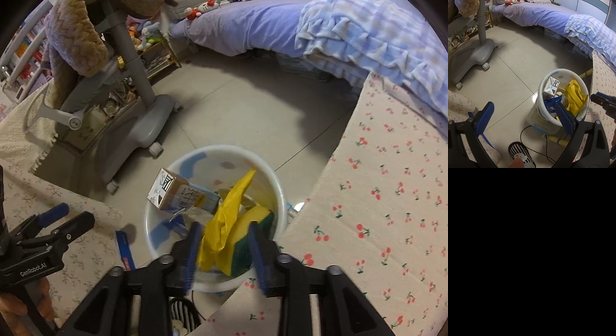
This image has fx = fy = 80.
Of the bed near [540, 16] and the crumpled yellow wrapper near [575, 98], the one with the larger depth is the bed.
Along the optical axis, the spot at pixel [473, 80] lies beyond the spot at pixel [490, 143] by 18.3 cm.
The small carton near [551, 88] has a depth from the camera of 20.7 cm.
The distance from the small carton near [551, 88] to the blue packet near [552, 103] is 4.9 cm.
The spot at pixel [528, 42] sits 79.5 cm from the camera.
